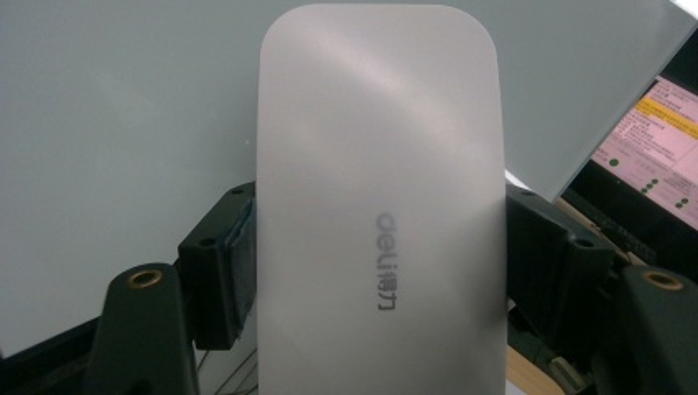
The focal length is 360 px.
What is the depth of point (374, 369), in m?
0.09
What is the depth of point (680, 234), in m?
1.23
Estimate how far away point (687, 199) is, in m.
1.21
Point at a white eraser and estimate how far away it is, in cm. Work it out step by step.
Location: (381, 249)
Edges: (259, 199), (504, 199)
Apparent size = 504 − 259 = 245 px
Real size ≈ 6.1 cm
Distance = focal length × real size / apparent size = 360 × 6.1 / 245 = 9.0 cm
